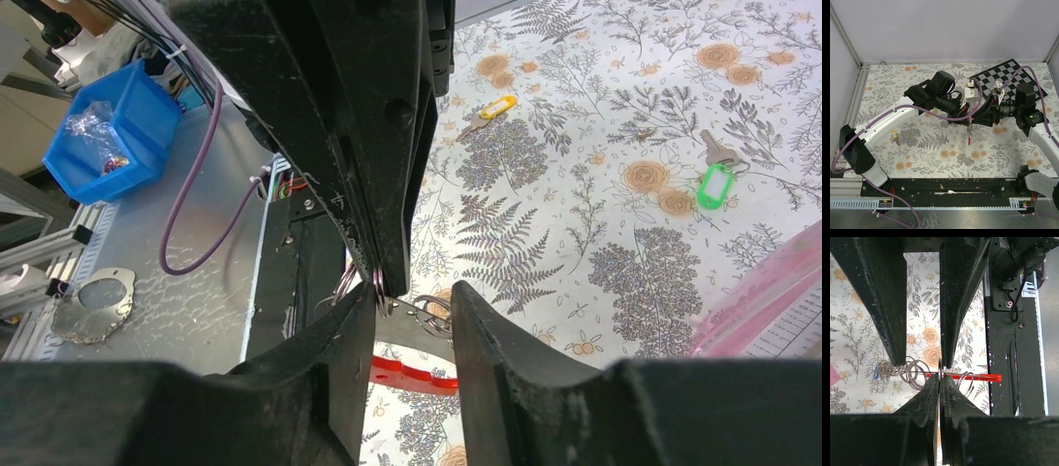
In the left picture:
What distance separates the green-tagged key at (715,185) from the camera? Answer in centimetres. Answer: 38.3 cm
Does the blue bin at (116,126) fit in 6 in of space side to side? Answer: No
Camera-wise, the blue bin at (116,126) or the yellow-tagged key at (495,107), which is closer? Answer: The yellow-tagged key
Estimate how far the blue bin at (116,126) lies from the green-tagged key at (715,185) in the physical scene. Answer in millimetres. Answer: 835 mm
